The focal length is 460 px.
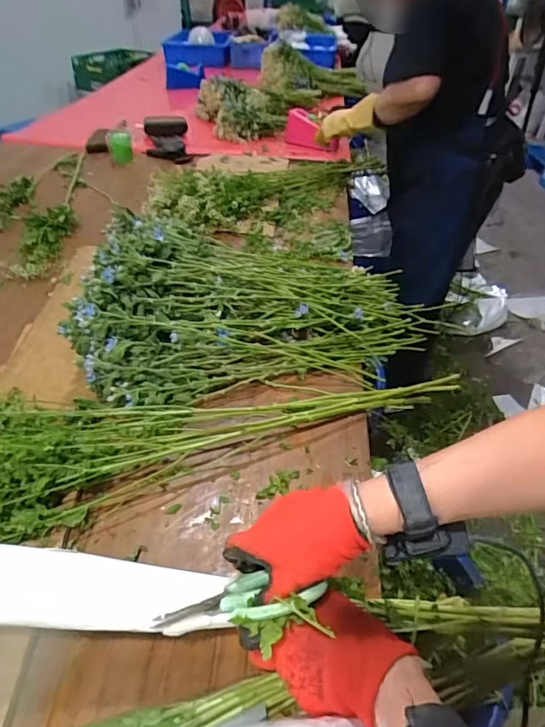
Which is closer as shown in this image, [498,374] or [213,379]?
[213,379]

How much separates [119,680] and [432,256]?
60.03 inches

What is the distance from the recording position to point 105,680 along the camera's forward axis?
0.441 meters

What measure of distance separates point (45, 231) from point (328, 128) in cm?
80.8

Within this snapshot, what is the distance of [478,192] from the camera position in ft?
4.864

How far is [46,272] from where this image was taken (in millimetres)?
1009

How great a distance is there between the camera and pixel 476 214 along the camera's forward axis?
60.89 inches

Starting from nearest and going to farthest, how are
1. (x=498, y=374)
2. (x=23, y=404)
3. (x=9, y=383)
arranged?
(x=23, y=404), (x=9, y=383), (x=498, y=374)

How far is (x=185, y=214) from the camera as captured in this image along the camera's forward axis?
1148 mm

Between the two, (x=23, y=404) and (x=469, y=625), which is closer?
(x=469, y=625)

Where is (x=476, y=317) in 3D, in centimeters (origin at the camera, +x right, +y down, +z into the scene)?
(94.2, -21.2, 214.7)

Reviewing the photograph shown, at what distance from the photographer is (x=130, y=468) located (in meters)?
0.618

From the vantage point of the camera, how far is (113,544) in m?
0.546

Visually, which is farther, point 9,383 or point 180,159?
point 180,159

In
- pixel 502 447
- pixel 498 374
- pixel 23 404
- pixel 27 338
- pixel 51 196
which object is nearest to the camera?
pixel 502 447

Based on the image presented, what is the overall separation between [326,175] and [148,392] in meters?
1.079

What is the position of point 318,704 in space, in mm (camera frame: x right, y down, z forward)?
(37, 273, 372)

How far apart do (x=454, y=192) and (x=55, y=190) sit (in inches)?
48.46

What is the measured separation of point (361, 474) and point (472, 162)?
1.148 meters

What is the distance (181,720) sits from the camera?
38.9 centimetres

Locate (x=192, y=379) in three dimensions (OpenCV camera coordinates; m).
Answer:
(-0.125, 0.024, 0.720)

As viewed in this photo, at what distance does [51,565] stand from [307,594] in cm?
26.2

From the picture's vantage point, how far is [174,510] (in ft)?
1.913
